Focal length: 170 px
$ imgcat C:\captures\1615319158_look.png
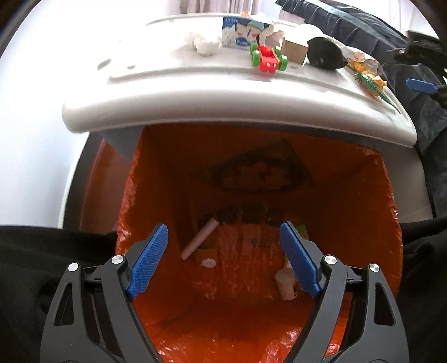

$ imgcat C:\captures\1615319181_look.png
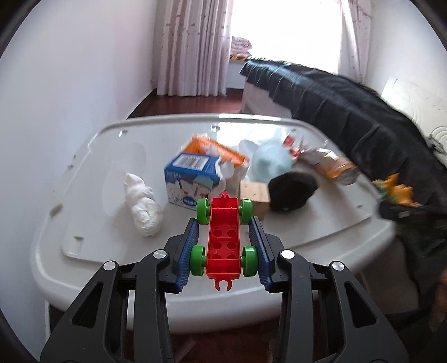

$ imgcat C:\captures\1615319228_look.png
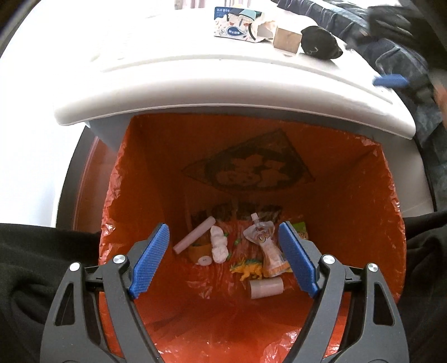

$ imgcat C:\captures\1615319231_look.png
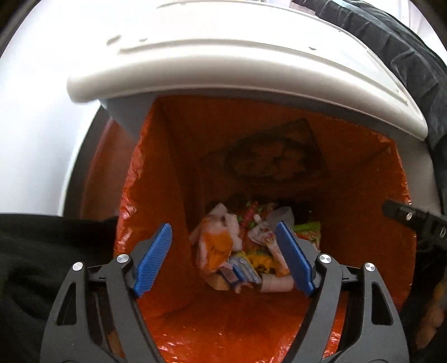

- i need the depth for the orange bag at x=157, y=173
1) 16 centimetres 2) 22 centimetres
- 1
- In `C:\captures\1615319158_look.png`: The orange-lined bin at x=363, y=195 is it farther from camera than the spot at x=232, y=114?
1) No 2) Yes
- 2
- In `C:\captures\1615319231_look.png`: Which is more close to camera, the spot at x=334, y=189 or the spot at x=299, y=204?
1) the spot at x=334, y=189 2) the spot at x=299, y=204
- 1
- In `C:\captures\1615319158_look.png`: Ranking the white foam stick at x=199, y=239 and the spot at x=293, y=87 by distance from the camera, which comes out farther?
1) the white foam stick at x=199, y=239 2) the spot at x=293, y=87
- 1
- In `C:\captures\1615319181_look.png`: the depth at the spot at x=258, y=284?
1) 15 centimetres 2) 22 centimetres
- 1
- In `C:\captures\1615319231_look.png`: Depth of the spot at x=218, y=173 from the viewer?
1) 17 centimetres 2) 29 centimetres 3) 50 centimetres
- 2
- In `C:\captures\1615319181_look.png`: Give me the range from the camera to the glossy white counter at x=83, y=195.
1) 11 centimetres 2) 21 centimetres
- 2
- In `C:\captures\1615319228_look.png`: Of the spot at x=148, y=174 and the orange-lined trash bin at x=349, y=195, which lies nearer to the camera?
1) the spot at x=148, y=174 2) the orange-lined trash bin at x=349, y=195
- 1
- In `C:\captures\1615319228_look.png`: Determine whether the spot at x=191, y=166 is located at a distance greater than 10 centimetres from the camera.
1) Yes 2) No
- 1
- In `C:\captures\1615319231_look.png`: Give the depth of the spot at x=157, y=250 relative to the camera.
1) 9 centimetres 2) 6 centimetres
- 1
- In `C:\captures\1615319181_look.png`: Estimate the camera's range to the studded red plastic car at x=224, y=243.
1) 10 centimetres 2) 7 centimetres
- 1
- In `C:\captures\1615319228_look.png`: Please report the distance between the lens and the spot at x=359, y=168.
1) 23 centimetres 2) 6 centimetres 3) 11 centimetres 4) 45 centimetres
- 1
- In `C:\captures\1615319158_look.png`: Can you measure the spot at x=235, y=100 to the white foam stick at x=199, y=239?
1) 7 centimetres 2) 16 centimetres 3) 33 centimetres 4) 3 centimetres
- 3
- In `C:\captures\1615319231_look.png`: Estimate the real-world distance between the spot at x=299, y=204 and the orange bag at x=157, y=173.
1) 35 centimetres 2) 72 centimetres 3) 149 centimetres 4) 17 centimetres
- 1
